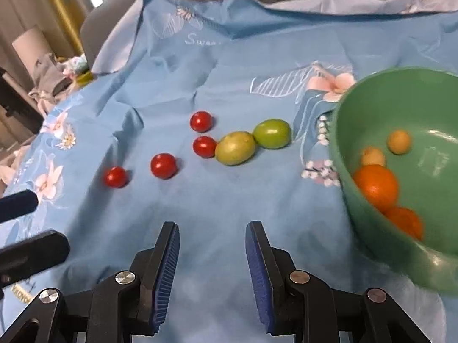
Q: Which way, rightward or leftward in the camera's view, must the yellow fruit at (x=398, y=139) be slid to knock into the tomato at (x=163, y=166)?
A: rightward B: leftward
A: B: leftward
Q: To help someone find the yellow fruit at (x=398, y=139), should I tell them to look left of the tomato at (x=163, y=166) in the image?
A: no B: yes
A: A: no
